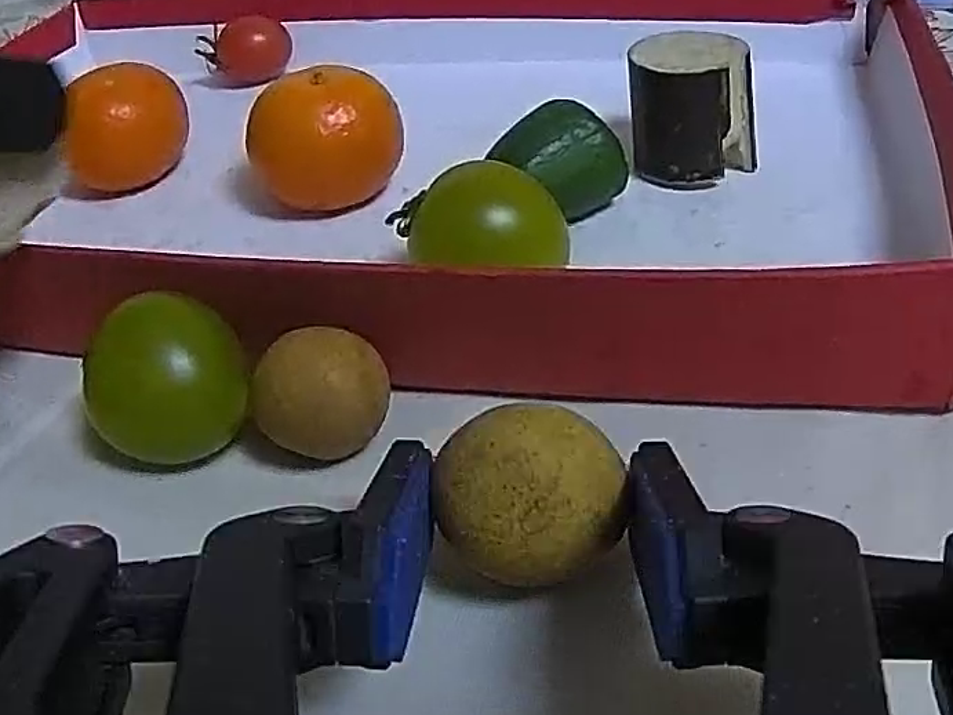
[request] If a marble started at the green tomato at column 166, row 381 and rolled straight toward the right edge of the photo, would it cross the photo's centre line?
[reply] yes
[request] To push the small brown fruit at column 322, row 395 aside, should the gripper travel along the left or right part of the frame?
[reply] left
[request] If someone said the green tomato at column 166, row 381 is to the right of the yellow-brown round fruit at column 528, row 492 in this photo, would they be right?
[reply] no
